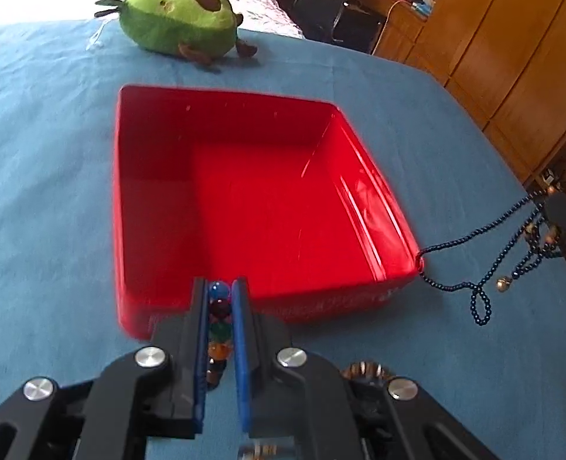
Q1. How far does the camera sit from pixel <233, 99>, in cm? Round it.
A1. It's about 36 cm away.

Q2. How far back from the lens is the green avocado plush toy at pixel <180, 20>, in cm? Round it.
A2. Somewhere near 43 cm.

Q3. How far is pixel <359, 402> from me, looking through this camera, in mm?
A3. About 76 mm.

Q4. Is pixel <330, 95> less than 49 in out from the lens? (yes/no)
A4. Yes.

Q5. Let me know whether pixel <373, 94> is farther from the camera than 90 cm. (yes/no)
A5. No.

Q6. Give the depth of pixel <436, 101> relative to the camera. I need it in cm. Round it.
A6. Approximately 74 cm.

